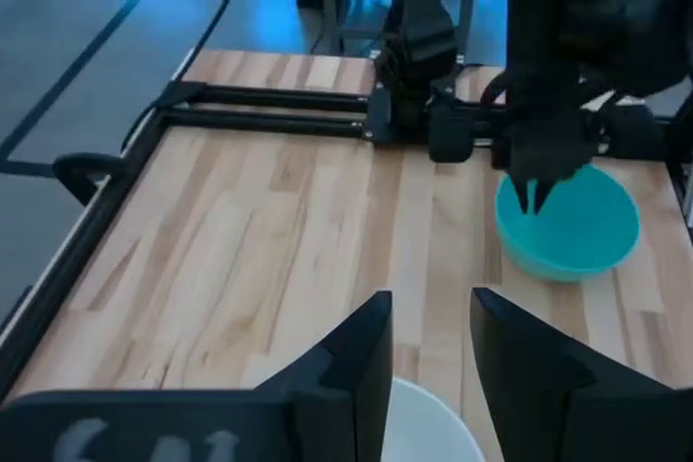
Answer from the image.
Prompt: What is the current distance between the fingertips and the white bowl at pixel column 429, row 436 (centimetres)? Answer in JSON.
Response: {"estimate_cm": 19.4}

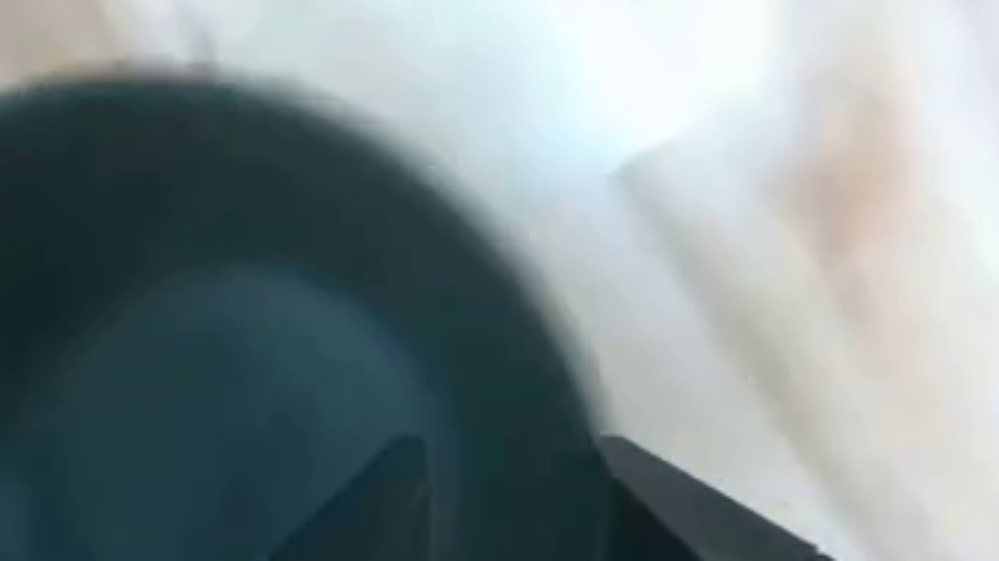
Prompt: What is the current distance between the fingertips and the black bowl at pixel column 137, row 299 (centimetres)? Answer in JSON.
Response: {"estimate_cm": 12.0}

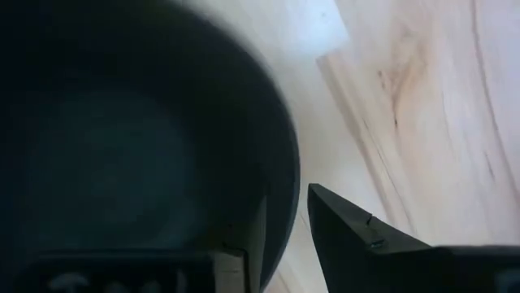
Prompt: What is the current distance between the fingertips and the black bowl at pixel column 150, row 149 (centimetres)? Answer in JSON.
Response: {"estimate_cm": 9.2}

